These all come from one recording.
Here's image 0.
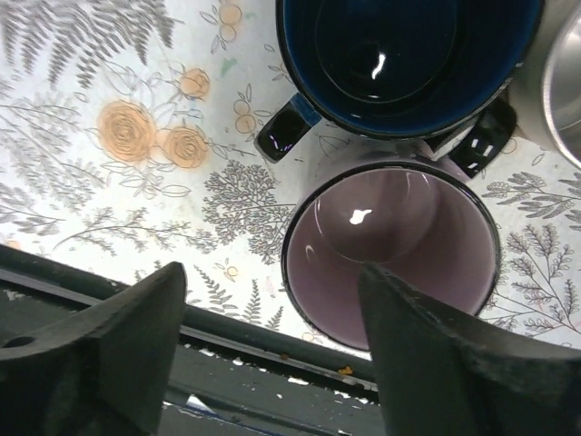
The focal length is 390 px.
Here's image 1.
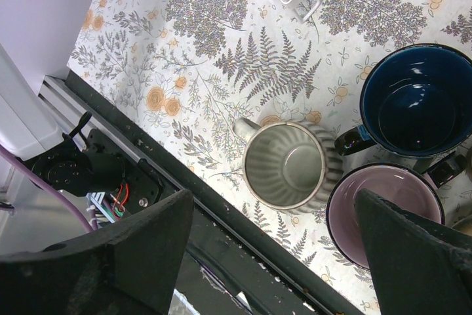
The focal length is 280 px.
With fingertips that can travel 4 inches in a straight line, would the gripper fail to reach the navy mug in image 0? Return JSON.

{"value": true}

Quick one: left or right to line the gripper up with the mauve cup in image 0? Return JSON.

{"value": "right"}

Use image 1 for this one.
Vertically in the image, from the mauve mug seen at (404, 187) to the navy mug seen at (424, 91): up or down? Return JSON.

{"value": "up"}

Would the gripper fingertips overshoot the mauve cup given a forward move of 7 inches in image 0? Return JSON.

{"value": true}

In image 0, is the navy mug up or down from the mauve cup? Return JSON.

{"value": "up"}

